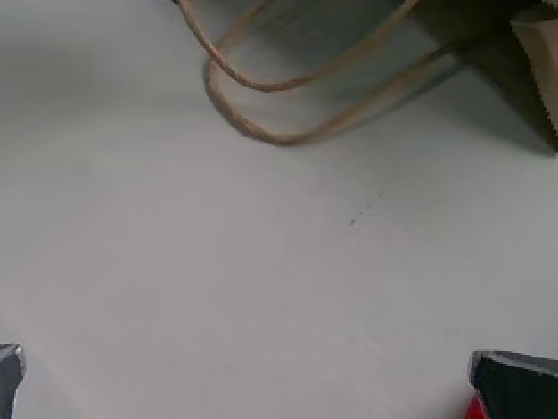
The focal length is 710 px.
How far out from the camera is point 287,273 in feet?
0.74

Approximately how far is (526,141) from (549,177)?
0.053 feet

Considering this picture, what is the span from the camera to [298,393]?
7.94 inches

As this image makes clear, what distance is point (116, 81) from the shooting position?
0.922 feet

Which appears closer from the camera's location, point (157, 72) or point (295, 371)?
point (295, 371)

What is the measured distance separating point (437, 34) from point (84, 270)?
16.4 cm

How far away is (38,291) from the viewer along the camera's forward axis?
22.6 cm

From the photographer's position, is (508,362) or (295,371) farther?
(295,371)

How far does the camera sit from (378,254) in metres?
0.23

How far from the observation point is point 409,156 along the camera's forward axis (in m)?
0.25

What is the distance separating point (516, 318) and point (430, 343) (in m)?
0.03

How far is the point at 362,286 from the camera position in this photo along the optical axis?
0.22 metres

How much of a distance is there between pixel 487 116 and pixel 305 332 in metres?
0.11

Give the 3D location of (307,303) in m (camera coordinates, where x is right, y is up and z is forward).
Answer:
(0.009, -0.030, 0.219)

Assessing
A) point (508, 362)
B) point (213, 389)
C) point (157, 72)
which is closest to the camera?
point (508, 362)

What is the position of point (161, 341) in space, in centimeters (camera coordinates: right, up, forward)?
(-3.6, -4.1, 21.3)

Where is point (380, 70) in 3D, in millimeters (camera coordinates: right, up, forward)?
(37, 52, 279)

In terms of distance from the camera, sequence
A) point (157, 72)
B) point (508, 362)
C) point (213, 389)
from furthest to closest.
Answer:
1. point (157, 72)
2. point (213, 389)
3. point (508, 362)

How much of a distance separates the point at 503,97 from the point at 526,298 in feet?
0.27

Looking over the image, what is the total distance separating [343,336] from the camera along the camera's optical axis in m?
0.21

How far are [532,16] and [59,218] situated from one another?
17.5cm

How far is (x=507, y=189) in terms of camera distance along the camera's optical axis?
0.24m

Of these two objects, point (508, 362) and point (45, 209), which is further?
point (45, 209)
